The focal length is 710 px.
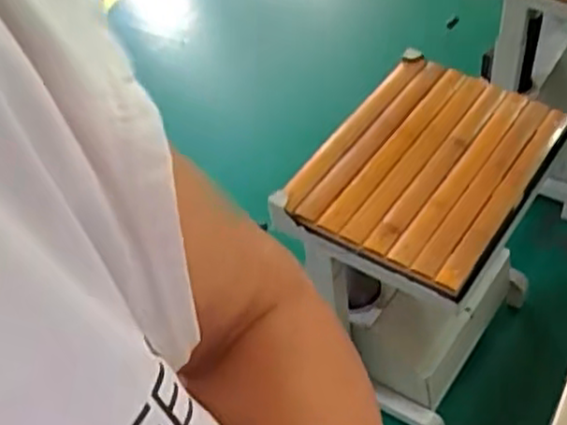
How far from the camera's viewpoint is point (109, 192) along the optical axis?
28.0 centimetres

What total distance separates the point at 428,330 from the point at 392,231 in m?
0.248

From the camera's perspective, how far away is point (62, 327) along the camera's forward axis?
24.8 centimetres

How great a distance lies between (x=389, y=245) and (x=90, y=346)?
0.661 meters

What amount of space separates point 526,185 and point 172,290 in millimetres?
734

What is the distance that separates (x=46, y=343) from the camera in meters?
0.241

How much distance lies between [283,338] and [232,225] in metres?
0.063

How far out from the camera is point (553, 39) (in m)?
1.399

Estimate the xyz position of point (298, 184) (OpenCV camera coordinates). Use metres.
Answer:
(0.025, -0.035, 0.980)

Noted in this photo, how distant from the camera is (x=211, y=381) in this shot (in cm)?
36.2

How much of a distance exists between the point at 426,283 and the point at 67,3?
0.660m

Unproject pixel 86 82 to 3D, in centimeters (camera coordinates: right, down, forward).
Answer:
(-6.3, -4.2, 26.5)

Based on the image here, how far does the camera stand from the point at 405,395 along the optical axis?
46.05 inches

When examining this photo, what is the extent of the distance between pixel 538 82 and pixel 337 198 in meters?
0.700

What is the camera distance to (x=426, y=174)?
3.184ft

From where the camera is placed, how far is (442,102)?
1.047 metres

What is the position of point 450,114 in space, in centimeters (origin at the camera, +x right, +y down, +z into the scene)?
(24.4, -14.2, 103.3)

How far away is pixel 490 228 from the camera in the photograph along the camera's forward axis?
864 mm
